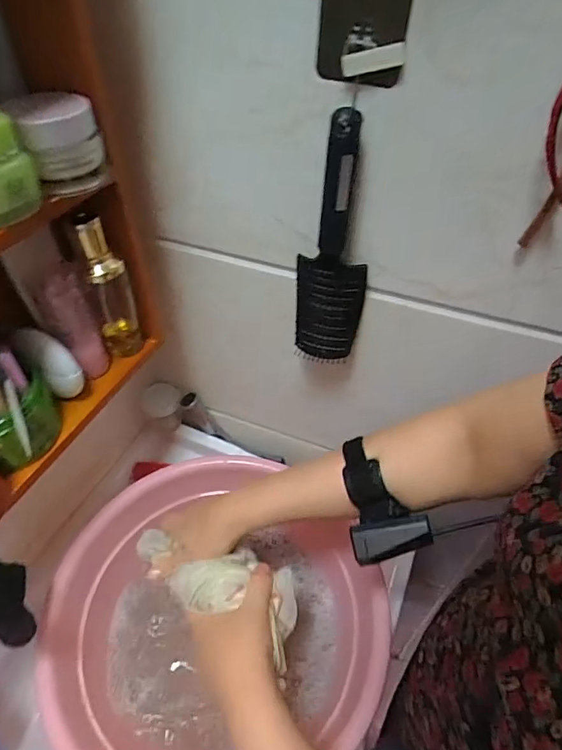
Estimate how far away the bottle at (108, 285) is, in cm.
47.6
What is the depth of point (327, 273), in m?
0.432
